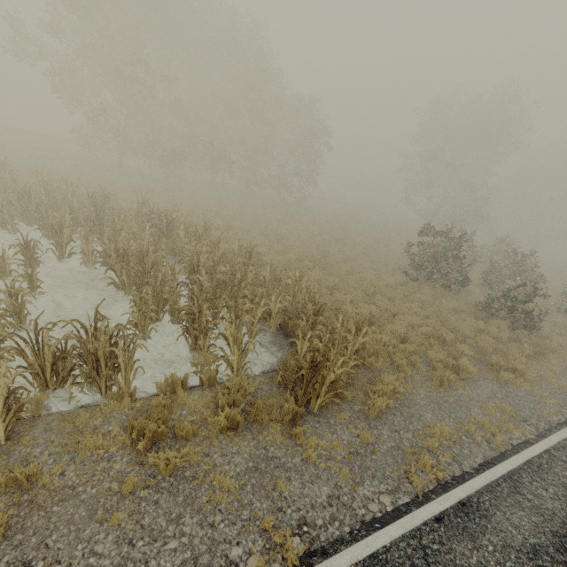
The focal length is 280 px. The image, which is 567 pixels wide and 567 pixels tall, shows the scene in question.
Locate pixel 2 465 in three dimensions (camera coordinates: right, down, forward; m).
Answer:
(-3.88, 2.51, 3.91)

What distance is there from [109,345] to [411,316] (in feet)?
33.1

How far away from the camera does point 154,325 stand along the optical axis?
793 centimetres

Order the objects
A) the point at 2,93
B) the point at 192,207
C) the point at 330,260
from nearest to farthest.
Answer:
the point at 330,260, the point at 192,207, the point at 2,93

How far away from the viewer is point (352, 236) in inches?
1025

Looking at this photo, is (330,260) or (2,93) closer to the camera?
(330,260)

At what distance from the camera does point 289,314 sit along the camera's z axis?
378 inches

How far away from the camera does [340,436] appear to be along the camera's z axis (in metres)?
5.69

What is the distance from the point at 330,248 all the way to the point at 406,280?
17.6 feet

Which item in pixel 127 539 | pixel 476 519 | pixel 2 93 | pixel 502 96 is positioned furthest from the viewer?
pixel 2 93

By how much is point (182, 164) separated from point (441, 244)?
77.4 ft

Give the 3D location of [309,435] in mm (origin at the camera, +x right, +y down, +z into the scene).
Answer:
(510, 2966, 5535)

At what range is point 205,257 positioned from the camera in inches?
404

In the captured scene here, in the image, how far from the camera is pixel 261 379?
22.1 ft

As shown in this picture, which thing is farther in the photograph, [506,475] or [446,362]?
[446,362]

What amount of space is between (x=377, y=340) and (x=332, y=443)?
15.1ft

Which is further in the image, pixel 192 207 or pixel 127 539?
pixel 192 207

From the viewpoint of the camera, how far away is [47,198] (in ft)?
40.5

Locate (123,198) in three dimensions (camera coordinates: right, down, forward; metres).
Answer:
(-10.44, -5.58, 18.50)

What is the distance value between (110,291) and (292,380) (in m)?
7.05

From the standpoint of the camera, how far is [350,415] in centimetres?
625
